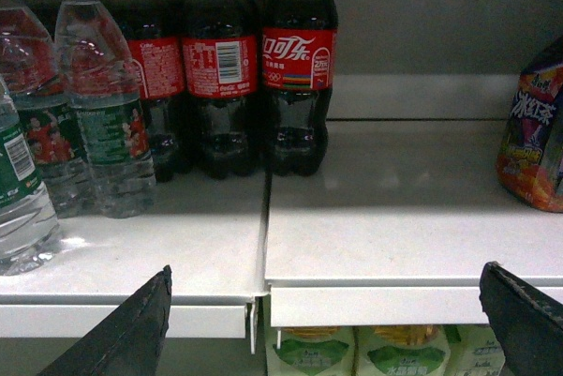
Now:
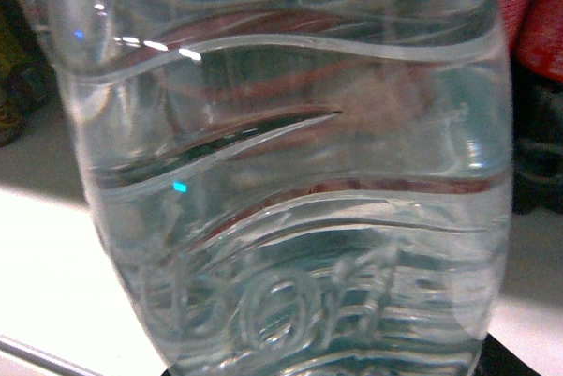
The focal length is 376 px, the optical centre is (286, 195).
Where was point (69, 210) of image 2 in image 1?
out of view
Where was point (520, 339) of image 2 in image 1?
[207, 224]
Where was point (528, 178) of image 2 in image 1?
[216, 145]
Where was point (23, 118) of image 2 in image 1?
out of view
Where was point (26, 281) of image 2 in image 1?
out of view
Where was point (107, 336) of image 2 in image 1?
out of view
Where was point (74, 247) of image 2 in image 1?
out of view
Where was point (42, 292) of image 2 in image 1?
out of view
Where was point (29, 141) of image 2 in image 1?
out of view
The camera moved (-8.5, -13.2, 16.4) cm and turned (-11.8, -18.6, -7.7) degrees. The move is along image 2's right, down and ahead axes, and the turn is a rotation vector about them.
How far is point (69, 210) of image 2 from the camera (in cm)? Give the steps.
In image 1: out of view, so can't triangulate
Depth by eye ≈ 31.8 cm
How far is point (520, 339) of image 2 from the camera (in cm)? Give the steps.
In image 1: (207, 224)
Lens distortion: small
With the camera's turn undone = (207, 224) rotated by (11.8, 18.6, 7.7) degrees = (332, 143)
Parallax in y = 143 − 339 = -196 px
Pixels from centre = 143 − 195 = -52 px
Depth = (focal length × move down − pixels from centre × move ahead) / parallax = (376 × (-13.2) − (-52) × 16.4) / (-196) = (-4963.2 − (-852.8)) / (-196) = -4110.4 / (-196) = 21.0 cm
